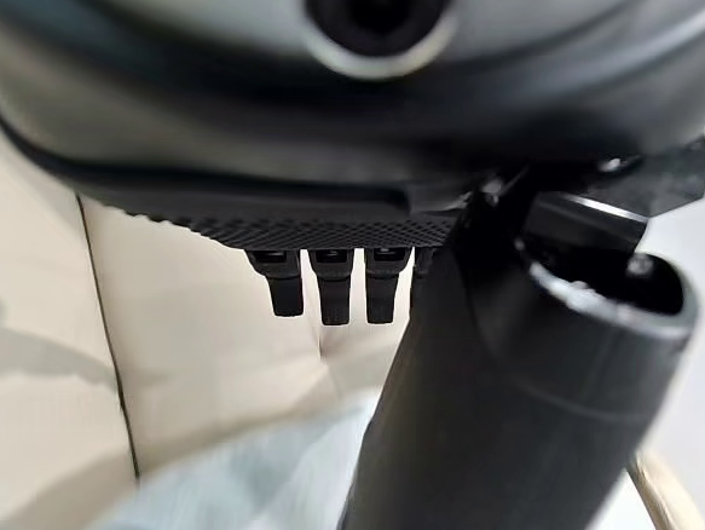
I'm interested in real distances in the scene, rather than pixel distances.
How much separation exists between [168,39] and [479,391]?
0.07 m

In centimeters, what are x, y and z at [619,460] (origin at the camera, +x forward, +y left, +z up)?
(6.2, -4.7, -3.5)

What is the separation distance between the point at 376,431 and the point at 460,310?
4.3 centimetres

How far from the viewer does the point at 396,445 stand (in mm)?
81

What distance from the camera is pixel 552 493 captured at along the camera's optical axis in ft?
0.21

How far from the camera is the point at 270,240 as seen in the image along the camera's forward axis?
88 mm

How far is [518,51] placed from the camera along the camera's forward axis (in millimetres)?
48

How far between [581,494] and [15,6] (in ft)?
0.36

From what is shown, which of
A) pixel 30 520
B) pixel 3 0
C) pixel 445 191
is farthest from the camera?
pixel 30 520

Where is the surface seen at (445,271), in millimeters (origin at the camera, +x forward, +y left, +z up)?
(66, -17, -1)

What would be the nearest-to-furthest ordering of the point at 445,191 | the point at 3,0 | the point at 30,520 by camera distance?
the point at 3,0, the point at 445,191, the point at 30,520

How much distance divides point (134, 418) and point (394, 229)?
294mm

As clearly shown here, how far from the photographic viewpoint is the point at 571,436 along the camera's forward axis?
5.9 centimetres

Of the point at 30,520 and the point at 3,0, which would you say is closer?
the point at 3,0

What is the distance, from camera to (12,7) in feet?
0.14

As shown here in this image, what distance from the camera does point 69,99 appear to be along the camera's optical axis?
53 millimetres

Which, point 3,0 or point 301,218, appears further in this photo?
point 301,218

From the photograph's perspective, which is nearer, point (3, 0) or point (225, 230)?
point (3, 0)

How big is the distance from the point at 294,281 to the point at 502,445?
0.311 ft

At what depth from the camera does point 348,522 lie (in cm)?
9.3

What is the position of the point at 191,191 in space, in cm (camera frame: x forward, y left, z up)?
(6.1, 2.6, 1.2)

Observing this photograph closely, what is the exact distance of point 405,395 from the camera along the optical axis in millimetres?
77
